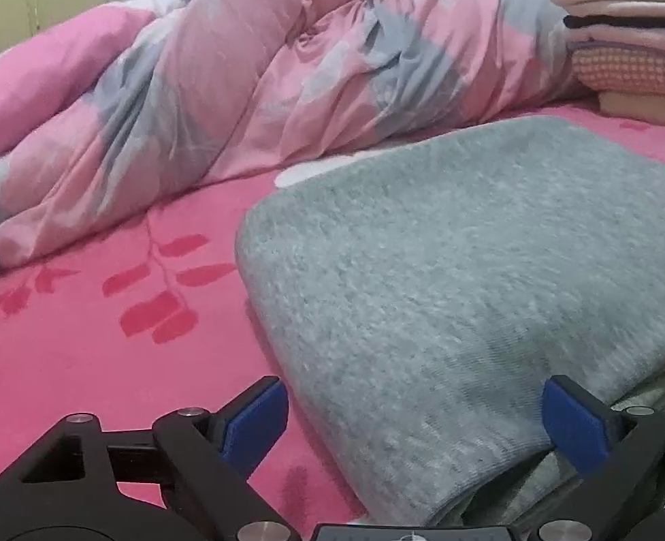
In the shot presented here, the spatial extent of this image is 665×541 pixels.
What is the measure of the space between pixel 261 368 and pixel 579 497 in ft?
0.64

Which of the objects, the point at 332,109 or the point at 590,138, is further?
the point at 332,109

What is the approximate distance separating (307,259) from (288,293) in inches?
0.90

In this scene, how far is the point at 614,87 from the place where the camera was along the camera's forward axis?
61.7 centimetres

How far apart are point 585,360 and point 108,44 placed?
27.85 inches

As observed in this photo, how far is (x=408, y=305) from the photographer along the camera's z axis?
18.3 centimetres

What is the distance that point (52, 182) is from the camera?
1.668 feet

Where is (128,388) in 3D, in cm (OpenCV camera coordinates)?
(-11.0, 6.1, 25.0)

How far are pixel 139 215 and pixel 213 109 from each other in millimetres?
154

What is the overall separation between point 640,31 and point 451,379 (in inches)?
24.40

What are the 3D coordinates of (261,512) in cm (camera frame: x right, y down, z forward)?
(-1.1, 3.5, 6.8)

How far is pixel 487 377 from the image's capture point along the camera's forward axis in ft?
0.48

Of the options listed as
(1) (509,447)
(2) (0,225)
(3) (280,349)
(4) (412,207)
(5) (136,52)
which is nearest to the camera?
(1) (509,447)

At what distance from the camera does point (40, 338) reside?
0.33 metres

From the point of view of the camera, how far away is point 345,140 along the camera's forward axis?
607mm

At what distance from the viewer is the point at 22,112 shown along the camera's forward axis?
53.0cm

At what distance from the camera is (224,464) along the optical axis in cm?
8.1

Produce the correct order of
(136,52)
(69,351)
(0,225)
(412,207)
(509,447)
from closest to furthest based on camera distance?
1. (509,447)
2. (412,207)
3. (69,351)
4. (0,225)
5. (136,52)

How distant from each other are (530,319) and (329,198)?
0.14 meters

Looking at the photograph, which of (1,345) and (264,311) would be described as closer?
(264,311)

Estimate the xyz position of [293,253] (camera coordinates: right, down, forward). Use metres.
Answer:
(-0.019, -0.008, 0.241)

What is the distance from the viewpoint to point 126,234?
51.7 centimetres
